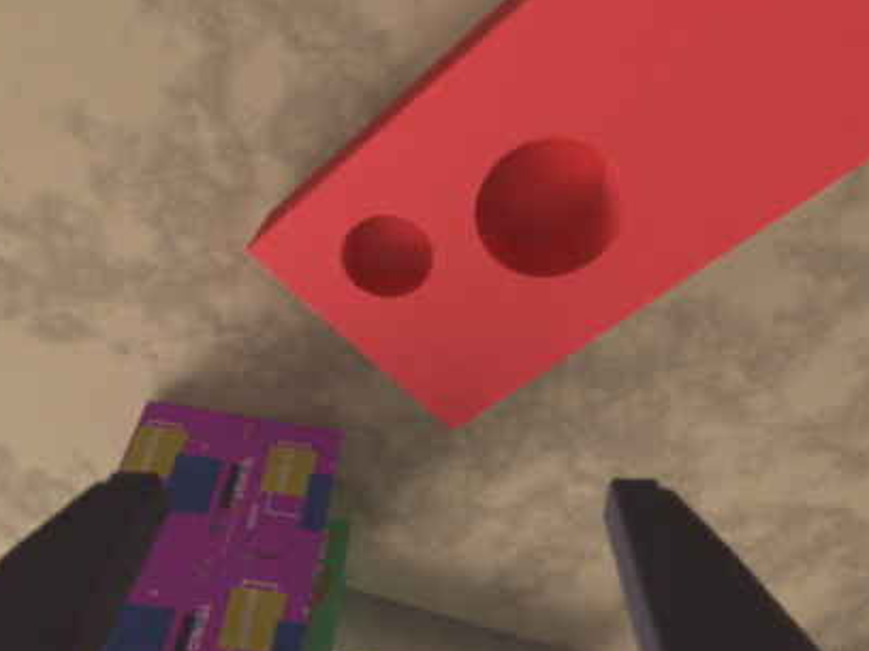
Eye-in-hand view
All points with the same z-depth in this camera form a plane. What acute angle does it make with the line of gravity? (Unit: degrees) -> 56 degrees.
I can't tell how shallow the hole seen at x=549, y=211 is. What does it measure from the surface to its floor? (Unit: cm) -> 2.7 cm.
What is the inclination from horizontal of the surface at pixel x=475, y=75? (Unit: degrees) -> 0 degrees.
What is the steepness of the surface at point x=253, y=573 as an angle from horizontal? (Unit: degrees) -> 66 degrees.
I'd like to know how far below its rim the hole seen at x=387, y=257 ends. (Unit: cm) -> 1.5 cm.
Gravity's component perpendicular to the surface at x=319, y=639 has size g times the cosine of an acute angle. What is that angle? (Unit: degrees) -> 90 degrees.
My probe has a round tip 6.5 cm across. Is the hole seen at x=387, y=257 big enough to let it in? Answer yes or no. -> No.
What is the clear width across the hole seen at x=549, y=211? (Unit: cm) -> 5.0 cm.
